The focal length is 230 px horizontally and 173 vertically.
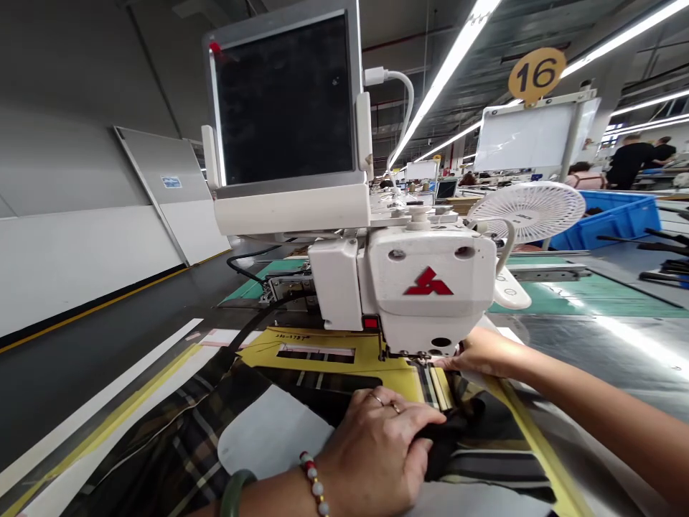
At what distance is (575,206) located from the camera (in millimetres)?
456

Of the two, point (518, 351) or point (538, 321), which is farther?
point (538, 321)

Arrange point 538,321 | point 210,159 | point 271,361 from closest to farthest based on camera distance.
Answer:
point 210,159, point 271,361, point 538,321

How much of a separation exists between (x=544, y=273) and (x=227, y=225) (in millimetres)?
625

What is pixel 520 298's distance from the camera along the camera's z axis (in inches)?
9.42

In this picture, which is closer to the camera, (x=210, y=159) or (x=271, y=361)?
(x=210, y=159)

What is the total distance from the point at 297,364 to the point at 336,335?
8.8cm

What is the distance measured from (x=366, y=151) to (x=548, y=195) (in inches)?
16.50

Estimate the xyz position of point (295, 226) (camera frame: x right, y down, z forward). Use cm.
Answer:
(-4.7, -4.0, 20.9)

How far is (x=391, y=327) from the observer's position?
0.789 feet

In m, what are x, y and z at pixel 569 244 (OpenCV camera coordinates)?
(1.037, -0.084, 1.202)

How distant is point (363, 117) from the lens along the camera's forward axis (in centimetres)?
18.9

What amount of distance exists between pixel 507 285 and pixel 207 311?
570 mm

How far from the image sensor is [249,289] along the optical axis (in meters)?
0.599

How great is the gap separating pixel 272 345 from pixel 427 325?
273mm

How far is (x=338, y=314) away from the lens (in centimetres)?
24.3

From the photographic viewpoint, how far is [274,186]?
211 millimetres

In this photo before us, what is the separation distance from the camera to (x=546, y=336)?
395 mm

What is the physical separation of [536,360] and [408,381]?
0.465ft

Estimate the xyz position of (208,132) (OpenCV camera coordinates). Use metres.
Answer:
(-0.133, -0.162, 0.208)

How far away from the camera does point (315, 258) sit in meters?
0.211

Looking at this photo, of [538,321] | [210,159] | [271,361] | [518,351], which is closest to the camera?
[210,159]

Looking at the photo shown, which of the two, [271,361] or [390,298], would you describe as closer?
[390,298]
